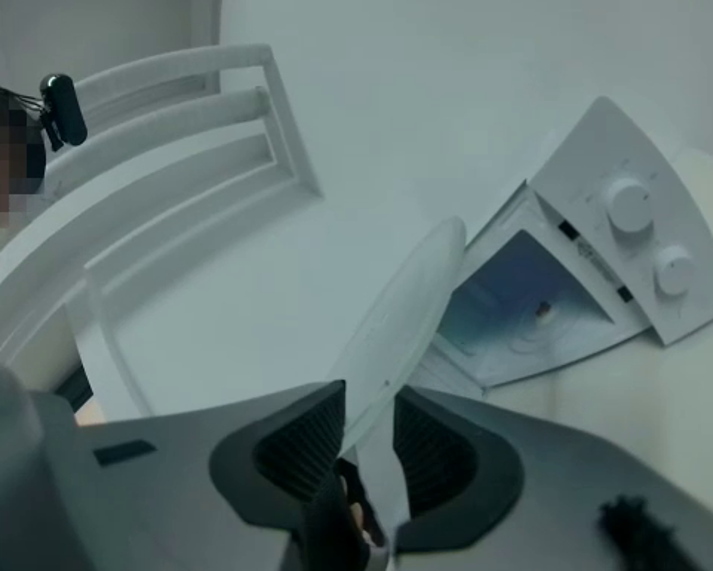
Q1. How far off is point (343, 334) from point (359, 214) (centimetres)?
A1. Straight line: 45.4 centimetres.

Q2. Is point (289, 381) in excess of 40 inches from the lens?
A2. No

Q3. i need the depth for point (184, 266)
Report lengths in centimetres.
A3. Approximately 65.8 centimetres.

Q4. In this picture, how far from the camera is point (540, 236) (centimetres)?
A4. 17.6 centimetres.

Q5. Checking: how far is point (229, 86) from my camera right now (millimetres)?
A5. That's 878 millimetres.

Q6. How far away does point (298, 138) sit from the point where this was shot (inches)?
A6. Roughly 31.3 inches.

